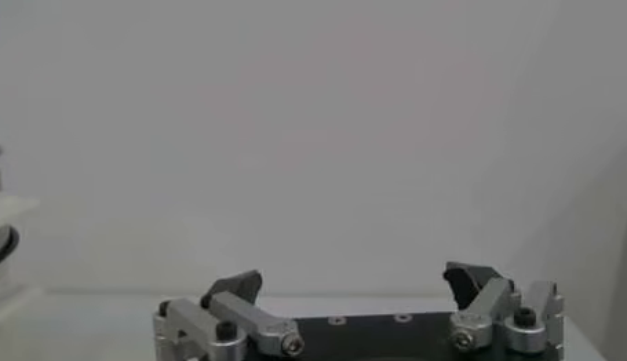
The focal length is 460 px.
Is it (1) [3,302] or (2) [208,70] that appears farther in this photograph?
(2) [208,70]

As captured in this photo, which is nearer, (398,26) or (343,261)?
(398,26)

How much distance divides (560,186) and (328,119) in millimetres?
299

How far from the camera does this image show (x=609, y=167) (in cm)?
54.0

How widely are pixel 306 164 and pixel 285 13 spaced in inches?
7.14

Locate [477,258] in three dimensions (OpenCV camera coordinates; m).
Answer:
(0.211, 0.100, 0.578)

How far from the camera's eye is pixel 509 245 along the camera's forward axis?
57.2 centimetres

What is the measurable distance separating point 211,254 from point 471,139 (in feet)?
1.188

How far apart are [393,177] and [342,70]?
144 mm

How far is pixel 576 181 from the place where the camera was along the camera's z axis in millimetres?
547

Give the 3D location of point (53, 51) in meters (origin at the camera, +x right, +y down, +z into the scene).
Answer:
(-0.317, -0.157, 0.558)

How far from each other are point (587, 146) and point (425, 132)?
199 mm

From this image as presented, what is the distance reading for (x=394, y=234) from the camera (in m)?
0.579

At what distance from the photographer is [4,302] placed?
0.304 metres

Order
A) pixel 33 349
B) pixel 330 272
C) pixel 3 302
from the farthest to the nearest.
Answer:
pixel 330 272
pixel 33 349
pixel 3 302

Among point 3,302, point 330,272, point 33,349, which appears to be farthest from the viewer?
point 330,272

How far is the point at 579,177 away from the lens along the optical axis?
21.48 inches

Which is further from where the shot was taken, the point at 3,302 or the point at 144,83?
the point at 144,83

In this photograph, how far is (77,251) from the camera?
0.615m

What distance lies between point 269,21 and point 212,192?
0.222 m

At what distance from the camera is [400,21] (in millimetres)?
519

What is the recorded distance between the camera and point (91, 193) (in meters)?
0.596

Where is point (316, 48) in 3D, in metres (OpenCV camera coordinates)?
(0.004, -0.155, 0.533)
